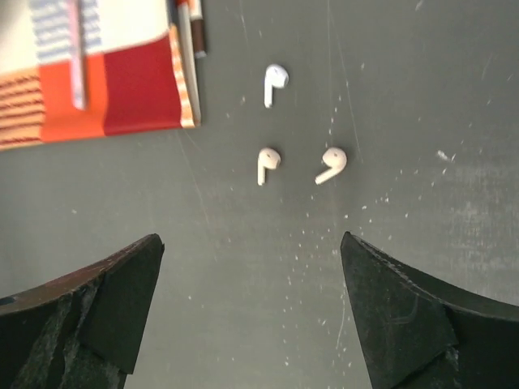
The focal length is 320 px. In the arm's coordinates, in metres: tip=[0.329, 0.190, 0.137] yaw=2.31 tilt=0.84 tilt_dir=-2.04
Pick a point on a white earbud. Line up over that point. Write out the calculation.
White earbud: at (334, 157)
Going straight down, the gripper lands at: (307, 207)
Error right in the picture ≈ 0.023 m
Error up in the picture ≈ 0.041 m
Picture right, in the arm's axes = (cos(yaw), sin(yaw)) = (cos(2.31), sin(2.31)) = (-0.674, 0.739)
Picture up, in the arm's axes = (-sin(yaw), cos(yaw)) = (-0.739, -0.674)
Move = error right × picture right + error up × picture up = 0.023 × (-0.674, 0.739) + 0.041 × (-0.739, -0.674) = (-0.046, -0.011) m
Target = tip + move = (0.329, 0.190) + (-0.046, -0.011) = (0.283, 0.179) m
Distance to move = √((-0.046)² + (-0.011)²) = 0.047 m
Lined up before moving (within 0.02 m)? 0.047 ≥ 0.02, so no
